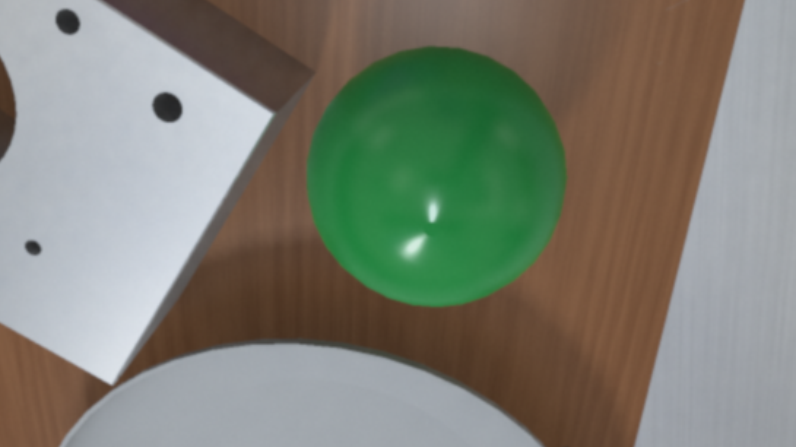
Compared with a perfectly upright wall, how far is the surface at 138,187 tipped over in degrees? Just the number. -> 90
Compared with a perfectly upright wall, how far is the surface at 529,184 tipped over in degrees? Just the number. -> 47
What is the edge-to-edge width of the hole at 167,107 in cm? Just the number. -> 0.7
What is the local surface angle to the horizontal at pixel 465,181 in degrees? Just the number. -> 23
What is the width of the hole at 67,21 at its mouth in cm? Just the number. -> 0.5
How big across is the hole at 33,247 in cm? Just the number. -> 0.4
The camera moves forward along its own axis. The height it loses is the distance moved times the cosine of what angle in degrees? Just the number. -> 24
